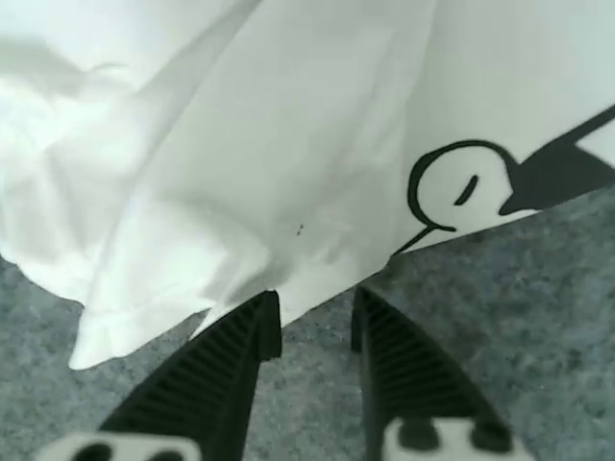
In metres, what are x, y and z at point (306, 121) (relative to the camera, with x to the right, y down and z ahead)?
(0.000, -0.034, 0.132)

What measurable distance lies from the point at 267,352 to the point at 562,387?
0.134 m

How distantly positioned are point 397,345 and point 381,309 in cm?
1.7

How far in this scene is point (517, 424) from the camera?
0.187m

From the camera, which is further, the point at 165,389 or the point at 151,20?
the point at 151,20

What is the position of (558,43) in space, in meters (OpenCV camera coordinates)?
(0.077, -0.058, 0.133)

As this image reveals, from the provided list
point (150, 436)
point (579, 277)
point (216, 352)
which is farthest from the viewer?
point (579, 277)

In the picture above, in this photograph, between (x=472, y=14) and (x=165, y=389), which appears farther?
(x=472, y=14)

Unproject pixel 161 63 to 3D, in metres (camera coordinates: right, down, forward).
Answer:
(-0.044, -0.051, 0.133)

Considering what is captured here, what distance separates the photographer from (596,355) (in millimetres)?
175

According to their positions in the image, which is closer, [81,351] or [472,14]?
[472,14]

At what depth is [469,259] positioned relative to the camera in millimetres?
158

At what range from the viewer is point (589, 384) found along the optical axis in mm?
180

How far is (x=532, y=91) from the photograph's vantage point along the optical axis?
5.43 inches

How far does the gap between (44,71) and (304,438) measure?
169 millimetres

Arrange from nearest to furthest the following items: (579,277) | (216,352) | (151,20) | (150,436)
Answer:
1. (150,436)
2. (216,352)
3. (151,20)
4. (579,277)

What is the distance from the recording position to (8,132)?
138 mm

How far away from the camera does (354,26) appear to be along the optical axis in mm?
130

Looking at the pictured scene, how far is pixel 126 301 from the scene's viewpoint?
144mm

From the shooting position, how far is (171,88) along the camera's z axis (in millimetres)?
135

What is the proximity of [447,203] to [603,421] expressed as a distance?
12.8 cm

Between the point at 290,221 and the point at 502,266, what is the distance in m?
0.080
